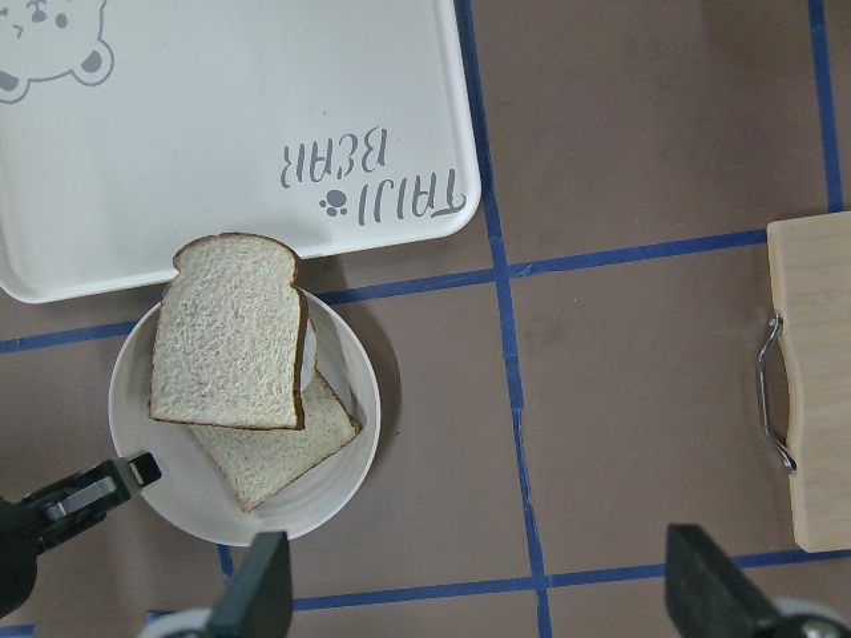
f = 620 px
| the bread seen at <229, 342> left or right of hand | Left |
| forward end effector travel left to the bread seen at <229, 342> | 0.270 meters |
